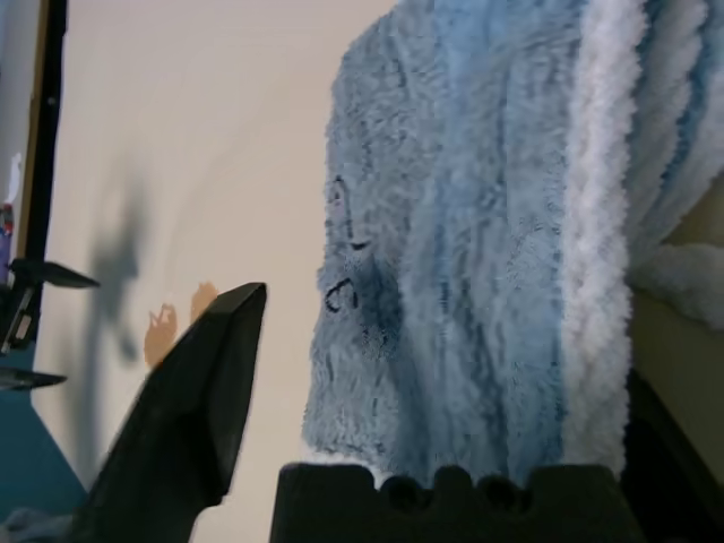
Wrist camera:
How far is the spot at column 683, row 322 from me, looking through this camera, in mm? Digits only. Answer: 96
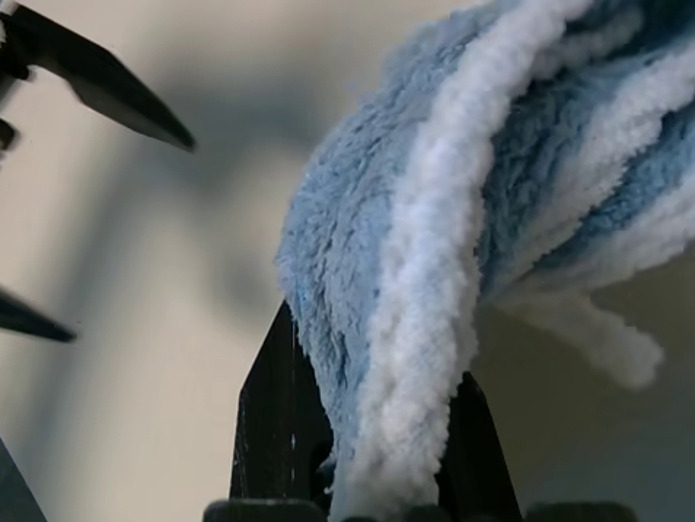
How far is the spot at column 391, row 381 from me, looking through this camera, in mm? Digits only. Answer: 73
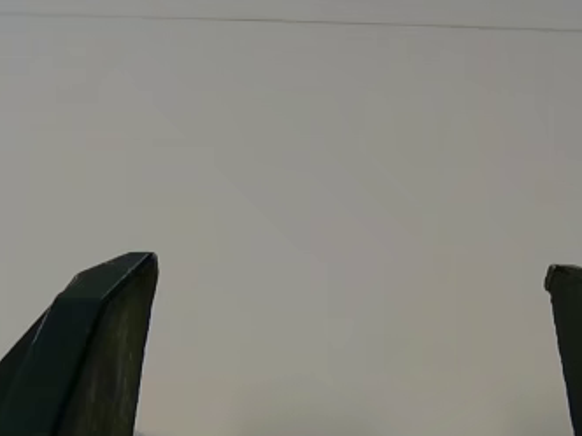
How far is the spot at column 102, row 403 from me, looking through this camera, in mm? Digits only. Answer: 90
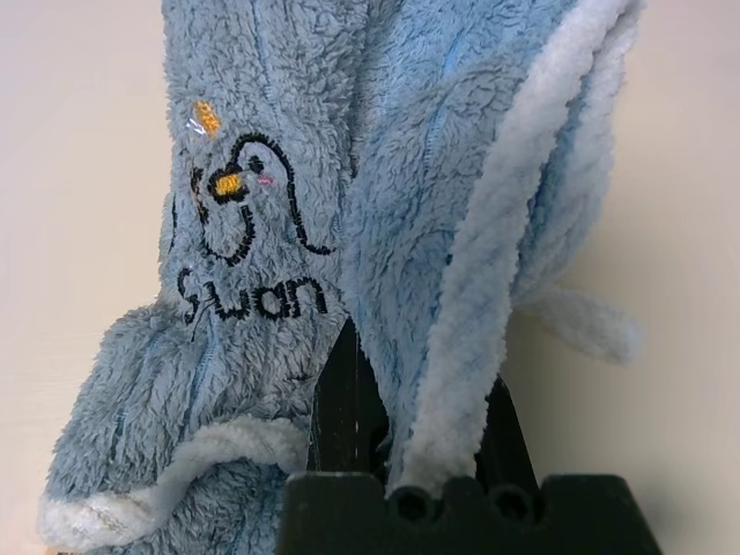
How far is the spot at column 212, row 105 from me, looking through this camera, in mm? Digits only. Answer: 81
